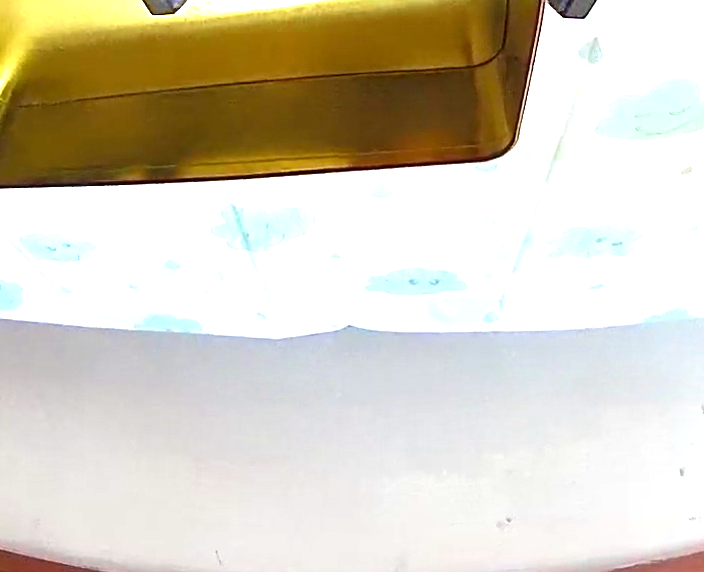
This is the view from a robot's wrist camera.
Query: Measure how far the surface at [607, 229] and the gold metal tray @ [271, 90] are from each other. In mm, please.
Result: A string stretched from the surface at [607, 229] to the gold metal tray @ [271, 90] would measure 227 millimetres.
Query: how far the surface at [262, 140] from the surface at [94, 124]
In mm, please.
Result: Straight-line distance, the surface at [262, 140] to the surface at [94, 124]: 78 millimetres.
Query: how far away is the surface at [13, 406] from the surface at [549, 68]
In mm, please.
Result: The direct distance between the surface at [549, 68] and the surface at [13, 406] works out to 612 millimetres.
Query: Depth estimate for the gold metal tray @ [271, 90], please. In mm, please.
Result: The gold metal tray @ [271, 90] is at a depth of 246 millimetres.
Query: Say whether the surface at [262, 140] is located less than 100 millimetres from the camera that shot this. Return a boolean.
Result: false
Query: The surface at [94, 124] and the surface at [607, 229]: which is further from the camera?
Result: As for the surface at [94, 124] and the surface at [607, 229], the farther away is the surface at [607, 229].
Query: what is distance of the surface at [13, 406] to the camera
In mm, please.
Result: Measured from the camera, the surface at [13, 406] is 601 millimetres away.
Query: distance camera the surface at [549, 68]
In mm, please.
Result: In this image, the depth of the surface at [549, 68] is roughly 242 millimetres.
